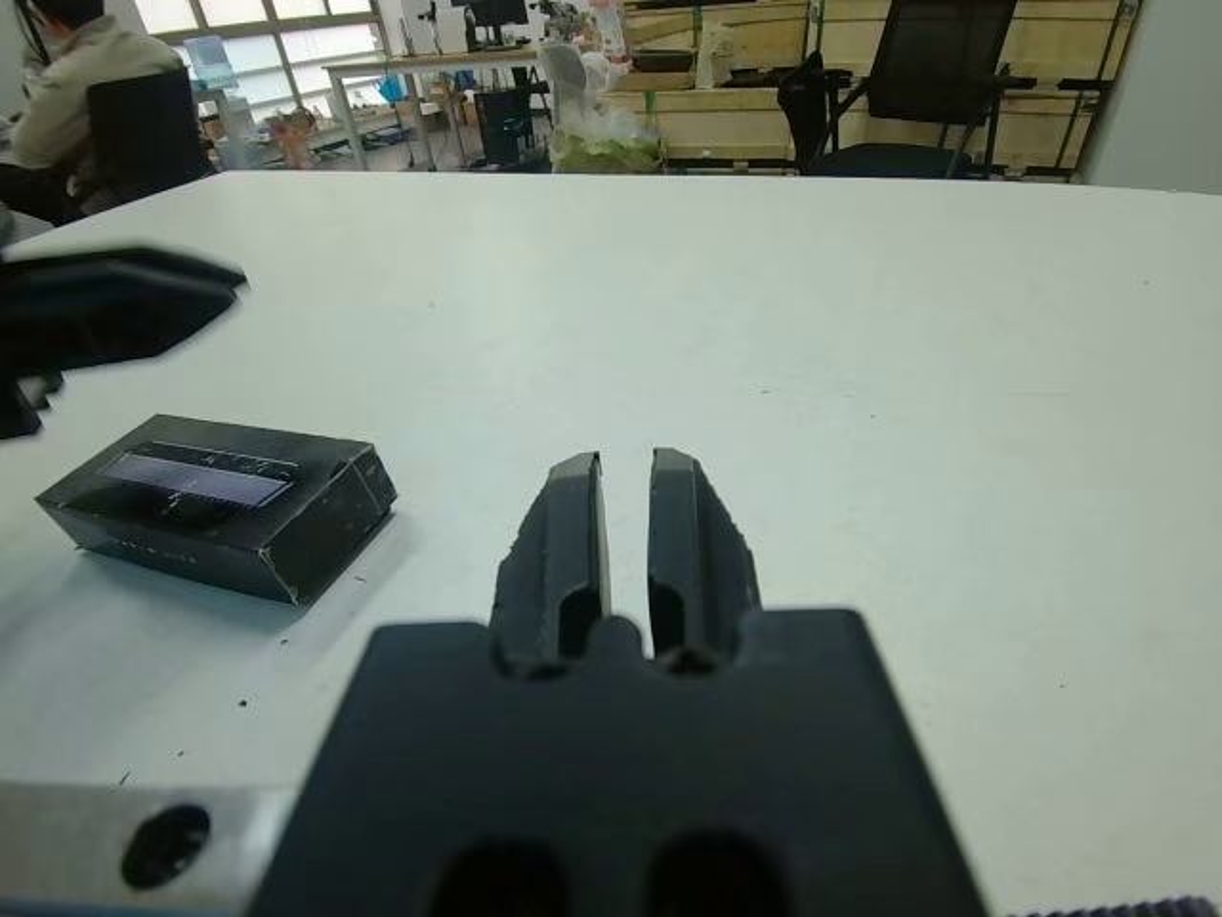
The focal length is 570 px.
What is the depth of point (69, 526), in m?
0.20
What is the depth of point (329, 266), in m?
0.46
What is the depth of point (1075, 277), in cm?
35.3
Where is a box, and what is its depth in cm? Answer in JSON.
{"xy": [252, 511], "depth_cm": 18.2}
